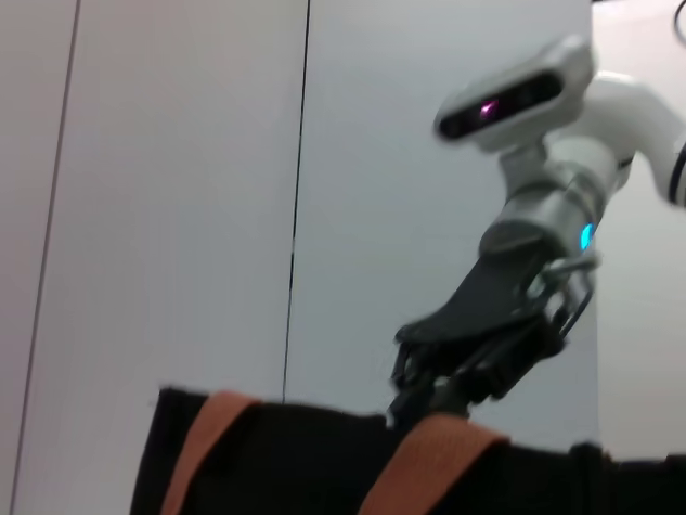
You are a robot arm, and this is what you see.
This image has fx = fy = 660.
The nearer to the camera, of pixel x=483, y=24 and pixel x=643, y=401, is pixel x=483, y=24.
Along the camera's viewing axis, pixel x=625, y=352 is 1902 millimetres out.
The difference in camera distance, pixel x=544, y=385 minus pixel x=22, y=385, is 252 millimetres.
